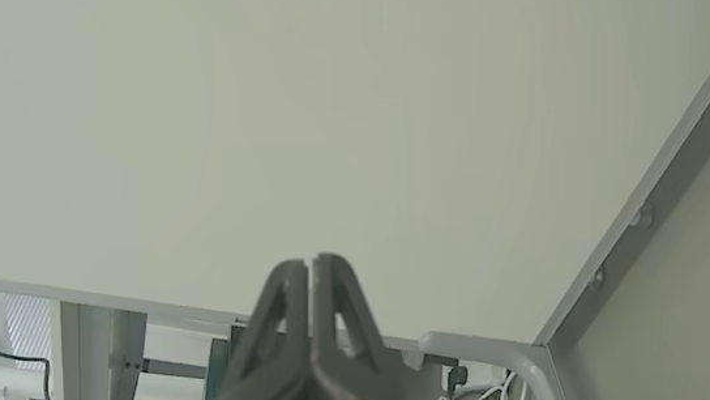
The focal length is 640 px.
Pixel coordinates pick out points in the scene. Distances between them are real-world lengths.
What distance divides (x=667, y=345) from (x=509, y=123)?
1.146 feet

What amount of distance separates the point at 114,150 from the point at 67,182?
0.077 meters

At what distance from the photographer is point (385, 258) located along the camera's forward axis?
0.833 meters

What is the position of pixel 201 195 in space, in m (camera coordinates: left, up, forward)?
(0.183, 0.005, 0.751)

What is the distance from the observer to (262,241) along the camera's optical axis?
2.629 ft

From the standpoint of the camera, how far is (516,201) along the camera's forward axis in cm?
79.4

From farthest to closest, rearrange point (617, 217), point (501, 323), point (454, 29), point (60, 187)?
point (501, 323)
point (617, 217)
point (60, 187)
point (454, 29)

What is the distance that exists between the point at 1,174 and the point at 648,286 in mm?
821

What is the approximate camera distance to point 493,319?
36.27 inches

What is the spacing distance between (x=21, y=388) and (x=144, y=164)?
0.641 meters

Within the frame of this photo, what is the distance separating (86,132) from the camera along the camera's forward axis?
27.16 inches

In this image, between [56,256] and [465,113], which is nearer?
[465,113]

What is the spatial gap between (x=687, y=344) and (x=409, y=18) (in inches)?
19.92

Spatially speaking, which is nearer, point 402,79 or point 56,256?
point 402,79

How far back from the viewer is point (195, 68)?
0.657m

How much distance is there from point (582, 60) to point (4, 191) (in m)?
0.664

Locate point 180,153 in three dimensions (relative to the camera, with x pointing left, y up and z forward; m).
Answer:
(0.198, 0.052, 0.716)

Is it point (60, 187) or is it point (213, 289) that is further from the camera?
point (213, 289)

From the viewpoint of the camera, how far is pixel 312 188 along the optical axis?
2.489 ft

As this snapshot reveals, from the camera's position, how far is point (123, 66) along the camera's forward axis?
649 millimetres

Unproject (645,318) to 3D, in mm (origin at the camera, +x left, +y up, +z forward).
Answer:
(-379, -156, 863)

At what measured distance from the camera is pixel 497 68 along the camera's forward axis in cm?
68.6

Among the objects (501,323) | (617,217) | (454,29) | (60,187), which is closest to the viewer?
(454,29)
